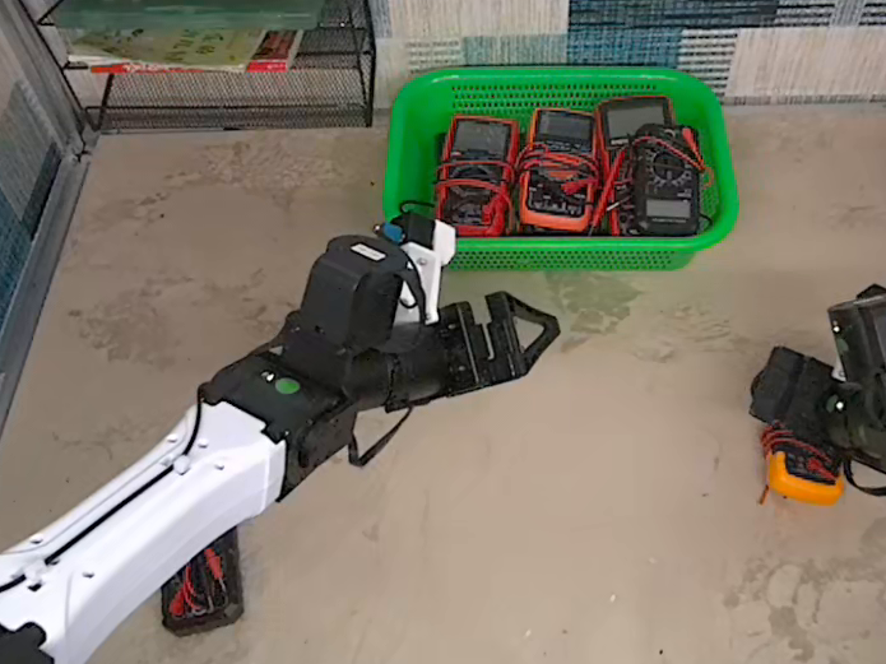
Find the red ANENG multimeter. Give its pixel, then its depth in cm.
(626, 119), 108.5 cm
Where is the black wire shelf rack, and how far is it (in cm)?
(339, 70), 103.4 cm
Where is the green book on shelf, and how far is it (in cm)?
(143, 19), 96.4 cm
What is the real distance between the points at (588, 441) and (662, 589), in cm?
15.2
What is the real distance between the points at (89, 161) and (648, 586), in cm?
83.9
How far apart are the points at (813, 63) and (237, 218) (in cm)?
74.0
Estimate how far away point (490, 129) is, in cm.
110.6
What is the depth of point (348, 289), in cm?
62.4
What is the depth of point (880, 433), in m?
0.687
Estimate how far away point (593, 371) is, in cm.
102.1
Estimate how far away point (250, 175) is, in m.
1.175
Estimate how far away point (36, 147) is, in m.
1.199
